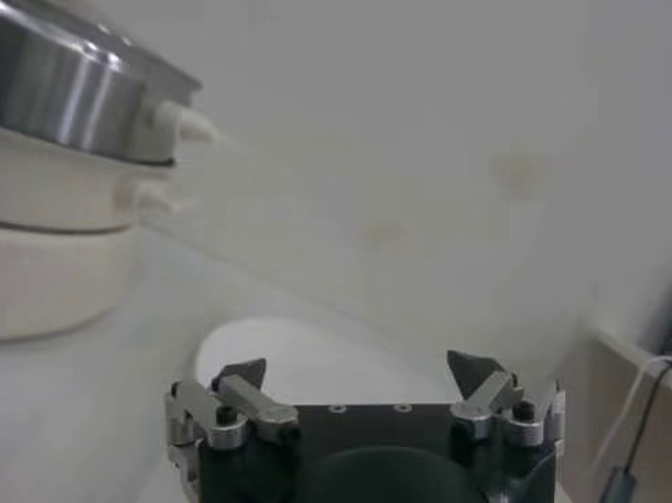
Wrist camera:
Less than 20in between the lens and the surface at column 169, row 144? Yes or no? yes
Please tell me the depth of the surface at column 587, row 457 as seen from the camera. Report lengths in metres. The depth is 0.666m.
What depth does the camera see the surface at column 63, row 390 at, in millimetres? It's roughly 299mm from the lens.
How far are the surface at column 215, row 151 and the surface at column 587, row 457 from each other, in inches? The distance is about 28.4in.
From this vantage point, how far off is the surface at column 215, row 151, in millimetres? 665mm.
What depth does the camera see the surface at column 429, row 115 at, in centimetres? The depth is 66.8cm.
